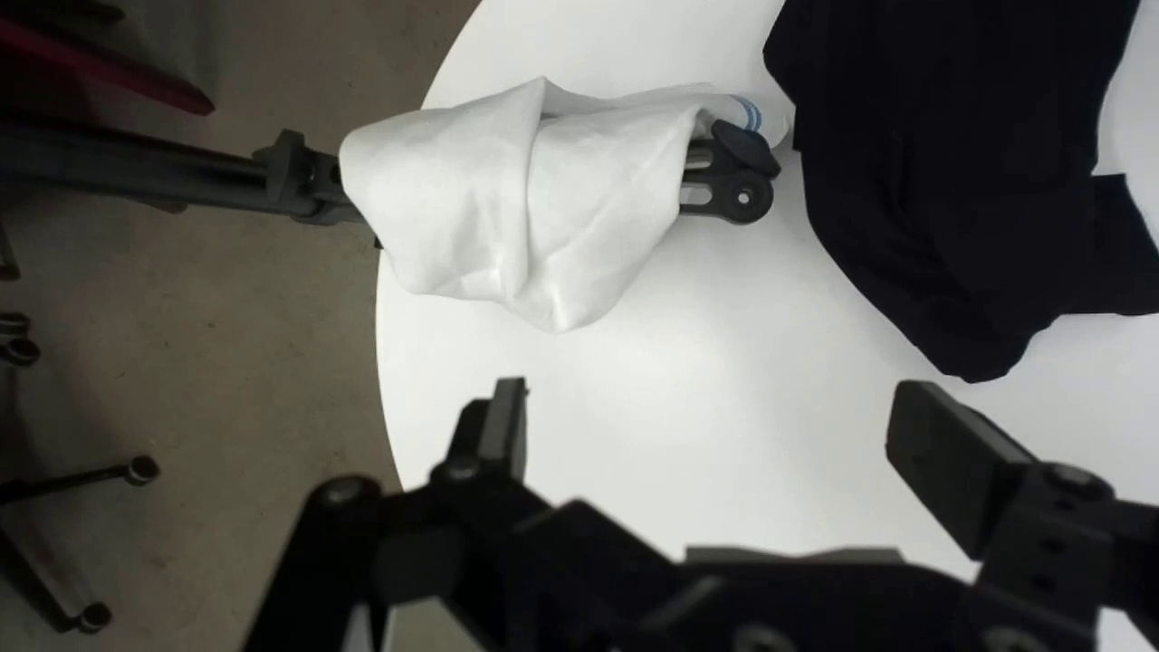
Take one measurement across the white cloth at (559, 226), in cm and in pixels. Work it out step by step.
Real span ≈ 13.0 cm
Edge pixels: (555, 331), (566, 92)
Span in pixels = √((566 − 555)² + (331 − 92)²) = 239 px
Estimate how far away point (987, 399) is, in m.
0.532
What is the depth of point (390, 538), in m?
0.103
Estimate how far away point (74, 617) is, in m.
1.538
